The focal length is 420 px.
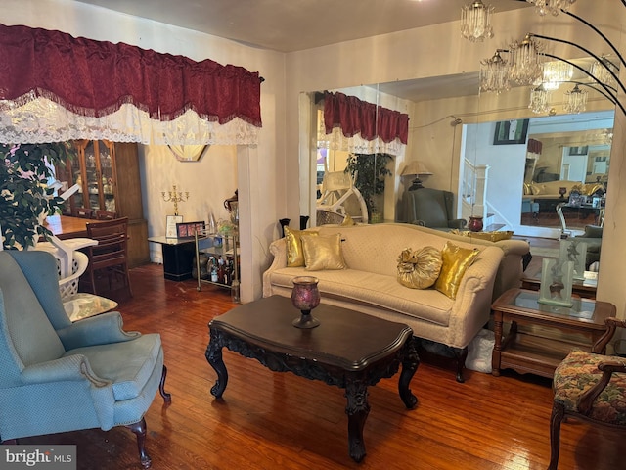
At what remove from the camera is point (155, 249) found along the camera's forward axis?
627cm

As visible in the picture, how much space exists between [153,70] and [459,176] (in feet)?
8.73

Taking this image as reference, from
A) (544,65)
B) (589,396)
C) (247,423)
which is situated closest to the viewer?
(589,396)

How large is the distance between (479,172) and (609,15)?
1.32 m

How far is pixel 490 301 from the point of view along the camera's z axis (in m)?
3.28

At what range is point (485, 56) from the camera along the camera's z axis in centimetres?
330

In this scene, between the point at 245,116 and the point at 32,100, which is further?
the point at 245,116

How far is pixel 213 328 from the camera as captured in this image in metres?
2.61

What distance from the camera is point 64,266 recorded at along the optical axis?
381 cm

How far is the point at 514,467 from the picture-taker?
82.0 inches

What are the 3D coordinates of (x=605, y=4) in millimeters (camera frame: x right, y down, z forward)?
(1953, -1536, 2791)

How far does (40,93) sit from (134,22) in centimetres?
103

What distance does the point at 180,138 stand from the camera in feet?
11.7

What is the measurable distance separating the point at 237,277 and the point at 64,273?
5.41ft

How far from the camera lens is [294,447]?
2.23 metres

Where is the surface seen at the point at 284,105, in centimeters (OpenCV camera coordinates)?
(-31, -141, 455)

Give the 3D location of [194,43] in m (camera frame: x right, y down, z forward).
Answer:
(-1.05, -1.68, 3.68)

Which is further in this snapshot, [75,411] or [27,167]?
[27,167]

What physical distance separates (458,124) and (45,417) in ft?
11.4

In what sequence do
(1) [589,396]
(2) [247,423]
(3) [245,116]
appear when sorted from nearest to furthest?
1. (1) [589,396]
2. (2) [247,423]
3. (3) [245,116]

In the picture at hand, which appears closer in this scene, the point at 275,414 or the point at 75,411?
the point at 75,411

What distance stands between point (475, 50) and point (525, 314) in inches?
82.0

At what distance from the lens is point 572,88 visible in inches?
120
